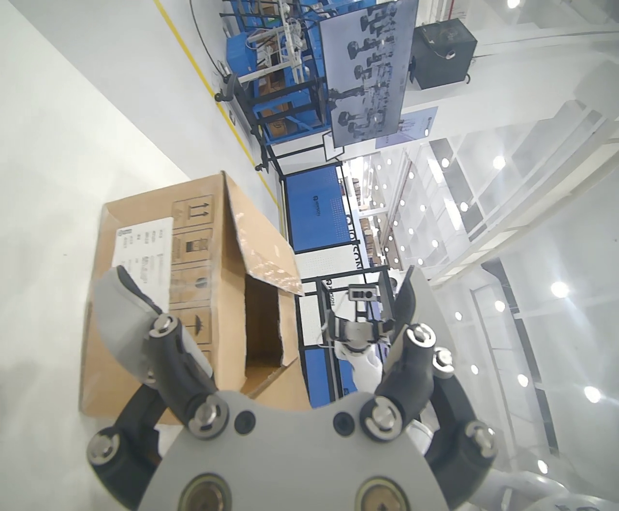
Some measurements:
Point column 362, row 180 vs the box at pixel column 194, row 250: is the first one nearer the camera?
Nope
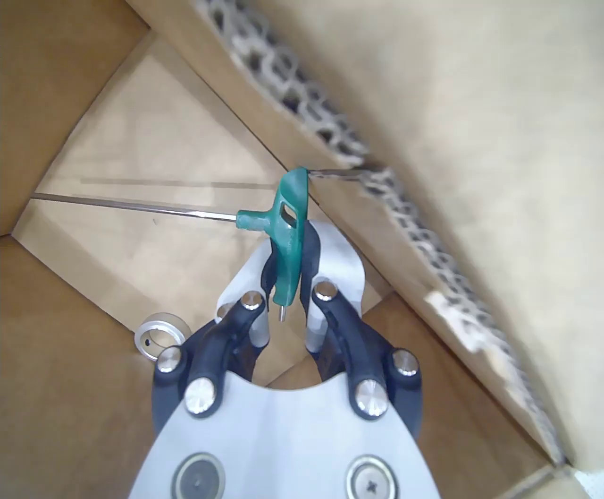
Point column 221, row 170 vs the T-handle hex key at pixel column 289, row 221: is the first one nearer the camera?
Nope
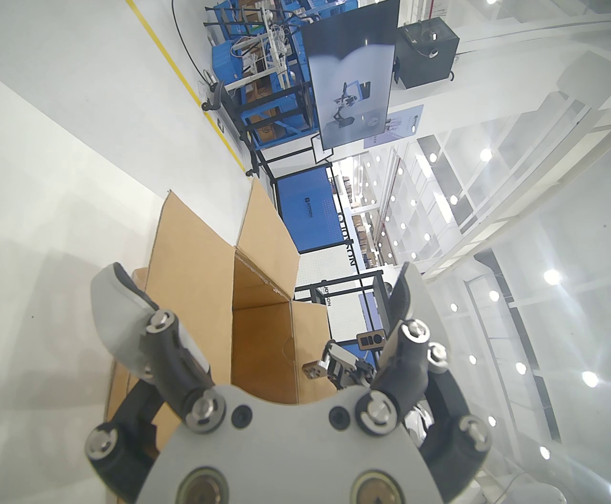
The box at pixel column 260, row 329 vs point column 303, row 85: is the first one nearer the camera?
Yep
